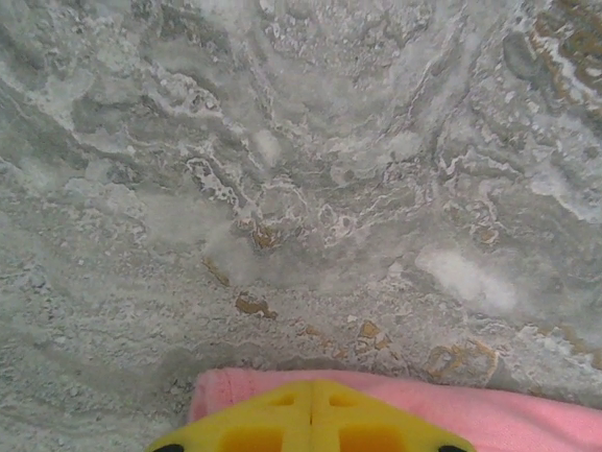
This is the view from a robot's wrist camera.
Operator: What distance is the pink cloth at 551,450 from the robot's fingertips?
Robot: That's about 2.9 inches.
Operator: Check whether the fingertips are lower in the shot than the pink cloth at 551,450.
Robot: No.
